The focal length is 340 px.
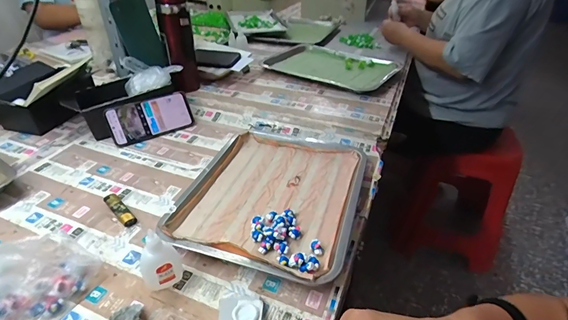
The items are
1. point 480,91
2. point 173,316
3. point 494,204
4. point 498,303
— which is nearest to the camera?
point 498,303

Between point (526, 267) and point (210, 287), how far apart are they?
1246 millimetres

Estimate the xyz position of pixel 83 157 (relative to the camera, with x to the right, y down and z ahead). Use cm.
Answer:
(-37.8, -0.4, 63.1)

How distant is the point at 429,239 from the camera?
49.66 inches

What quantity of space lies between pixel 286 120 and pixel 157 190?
0.294 meters

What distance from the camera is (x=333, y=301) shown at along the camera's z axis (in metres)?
0.402

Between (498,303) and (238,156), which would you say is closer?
(498,303)

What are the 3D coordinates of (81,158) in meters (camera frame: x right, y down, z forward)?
(-0.382, -0.003, 0.631)

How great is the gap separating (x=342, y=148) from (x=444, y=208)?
79.3 cm

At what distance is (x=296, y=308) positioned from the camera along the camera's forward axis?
39.5 centimetres

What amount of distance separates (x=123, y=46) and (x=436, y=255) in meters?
1.233

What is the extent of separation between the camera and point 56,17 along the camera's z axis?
44.99 inches

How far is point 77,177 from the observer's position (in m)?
0.587

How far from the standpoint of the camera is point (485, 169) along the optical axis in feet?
3.393

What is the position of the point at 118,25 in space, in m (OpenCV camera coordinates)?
(-0.339, -0.275, 0.687)

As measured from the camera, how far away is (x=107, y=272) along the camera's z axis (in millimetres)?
434

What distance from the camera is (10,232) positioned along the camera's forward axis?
1.596 feet

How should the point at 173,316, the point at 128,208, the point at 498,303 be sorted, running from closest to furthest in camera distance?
the point at 498,303
the point at 173,316
the point at 128,208

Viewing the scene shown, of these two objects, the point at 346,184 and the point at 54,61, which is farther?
the point at 54,61

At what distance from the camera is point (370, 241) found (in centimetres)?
133.4

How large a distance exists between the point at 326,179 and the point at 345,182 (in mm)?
34

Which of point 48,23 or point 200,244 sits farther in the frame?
point 48,23

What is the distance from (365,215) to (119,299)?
35.3 centimetres
